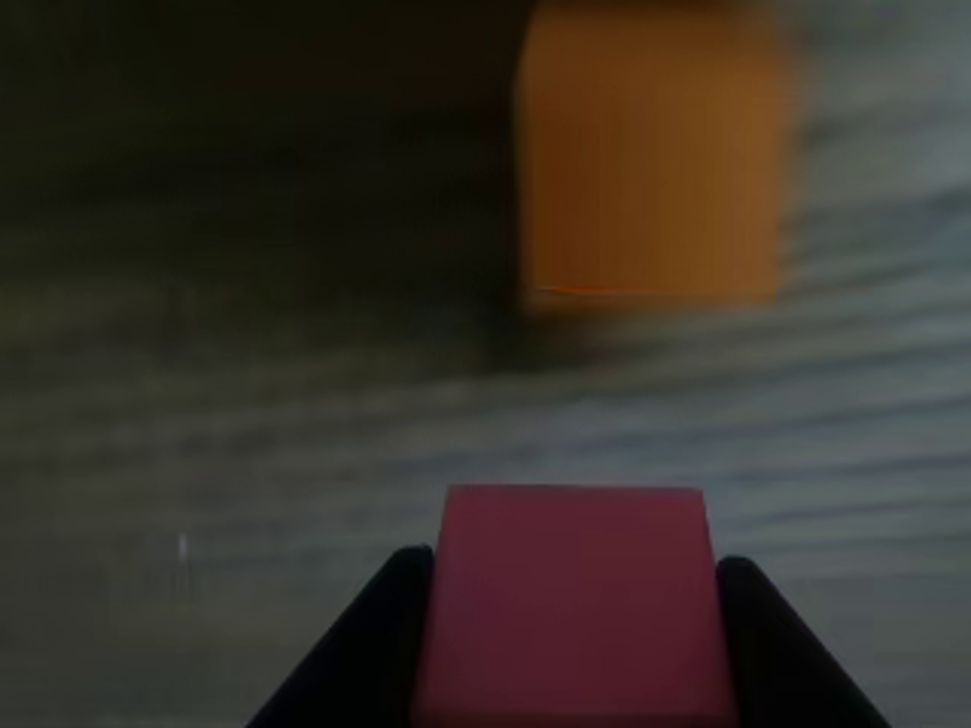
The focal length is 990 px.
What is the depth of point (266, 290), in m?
0.14
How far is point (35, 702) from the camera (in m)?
0.17
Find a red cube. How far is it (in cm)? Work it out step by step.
Pixel: (570, 705)
Edges: (424, 642), (722, 642)
Size in pixels = 722 − 424 = 298 px
Physical size ≈ 2.4 cm
Depth = focal length × physical size ÷ size in pixels = 990 × 2.4 ÷ 298 = 8.0 cm
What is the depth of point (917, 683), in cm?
16.7
